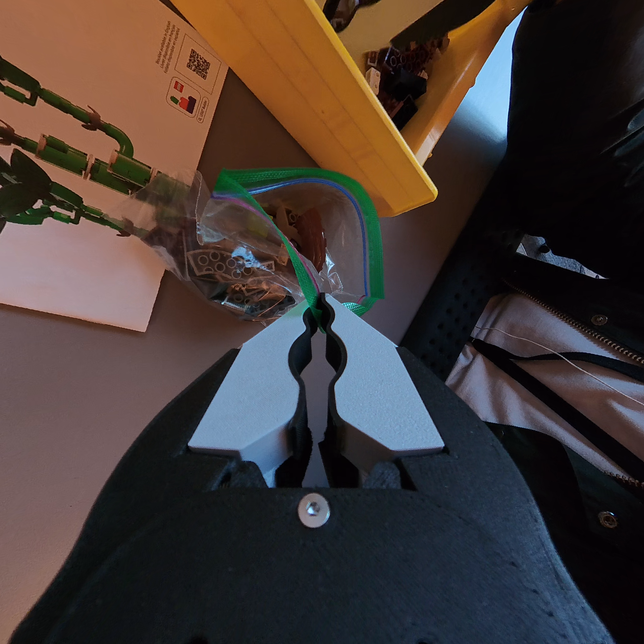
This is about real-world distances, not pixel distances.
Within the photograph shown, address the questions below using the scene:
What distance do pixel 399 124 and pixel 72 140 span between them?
240 mm

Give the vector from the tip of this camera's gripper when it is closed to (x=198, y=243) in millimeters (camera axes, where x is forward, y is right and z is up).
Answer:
(13, -75, 34)

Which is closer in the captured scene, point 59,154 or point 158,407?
point 59,154

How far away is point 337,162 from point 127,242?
157 mm

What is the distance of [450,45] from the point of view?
25.2 centimetres

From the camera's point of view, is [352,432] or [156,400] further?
[156,400]

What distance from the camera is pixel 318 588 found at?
0.041 meters

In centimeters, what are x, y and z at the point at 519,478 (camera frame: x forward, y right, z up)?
(5.8, 4.3, -3.4)

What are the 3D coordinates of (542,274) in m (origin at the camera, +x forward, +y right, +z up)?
(0.359, 0.293, 0.063)

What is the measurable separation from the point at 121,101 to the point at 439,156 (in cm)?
28.6

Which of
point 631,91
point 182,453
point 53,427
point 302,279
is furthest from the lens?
point 631,91

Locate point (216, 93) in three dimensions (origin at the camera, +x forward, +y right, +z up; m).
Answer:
(0.183, -0.071, 0.155)

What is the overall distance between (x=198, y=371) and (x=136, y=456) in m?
0.167

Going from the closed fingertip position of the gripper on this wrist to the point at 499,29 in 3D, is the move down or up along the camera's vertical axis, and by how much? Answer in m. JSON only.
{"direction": "up", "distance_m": 0.229}

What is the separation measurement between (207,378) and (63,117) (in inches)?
7.20

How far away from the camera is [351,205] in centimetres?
17.1

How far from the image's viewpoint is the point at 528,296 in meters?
0.356

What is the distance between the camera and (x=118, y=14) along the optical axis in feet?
0.499

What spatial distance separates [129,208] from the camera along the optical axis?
17.4 cm

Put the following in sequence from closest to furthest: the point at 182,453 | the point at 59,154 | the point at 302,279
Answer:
the point at 182,453 < the point at 302,279 < the point at 59,154

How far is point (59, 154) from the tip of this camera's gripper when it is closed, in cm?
16.9

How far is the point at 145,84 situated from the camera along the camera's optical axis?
0.164 meters

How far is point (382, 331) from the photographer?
313 mm

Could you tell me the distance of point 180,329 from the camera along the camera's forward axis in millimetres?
205

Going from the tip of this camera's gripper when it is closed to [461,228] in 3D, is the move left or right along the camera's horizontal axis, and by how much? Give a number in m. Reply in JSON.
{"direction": "right", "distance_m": 0.175}

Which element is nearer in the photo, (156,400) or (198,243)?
(198,243)
